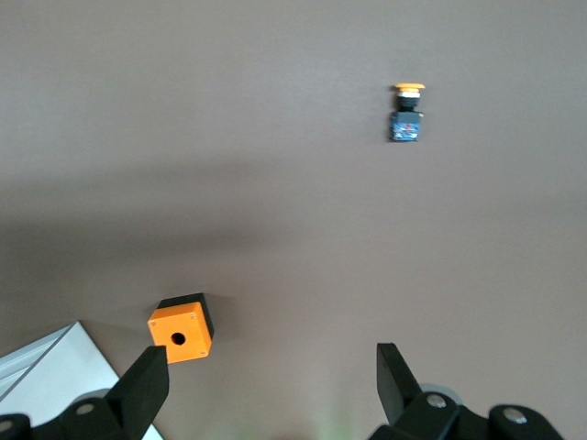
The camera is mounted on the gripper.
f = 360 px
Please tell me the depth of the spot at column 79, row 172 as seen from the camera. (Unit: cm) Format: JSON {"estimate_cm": 51.3}
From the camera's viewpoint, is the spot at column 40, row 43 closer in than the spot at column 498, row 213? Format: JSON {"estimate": true}
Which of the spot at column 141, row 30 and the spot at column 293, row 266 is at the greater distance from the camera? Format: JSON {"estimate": "spot at column 293, row 266"}
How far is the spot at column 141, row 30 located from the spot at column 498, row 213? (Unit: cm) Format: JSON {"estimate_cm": 58.4}
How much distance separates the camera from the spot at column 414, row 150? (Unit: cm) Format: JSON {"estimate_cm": 52.5}
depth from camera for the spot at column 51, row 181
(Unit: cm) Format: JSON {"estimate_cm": 51.4}
